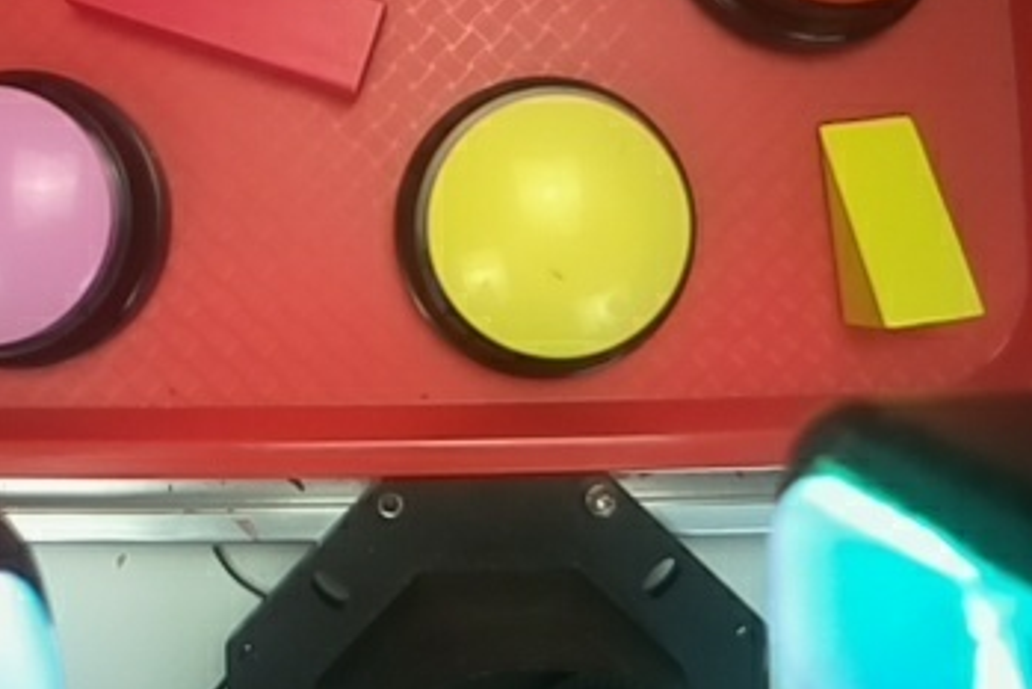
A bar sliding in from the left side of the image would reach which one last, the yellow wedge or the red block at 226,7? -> The yellow wedge.
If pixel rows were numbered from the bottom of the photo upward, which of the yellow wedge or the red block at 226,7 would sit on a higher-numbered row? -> The red block.
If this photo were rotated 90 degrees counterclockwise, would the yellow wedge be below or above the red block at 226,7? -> Above.
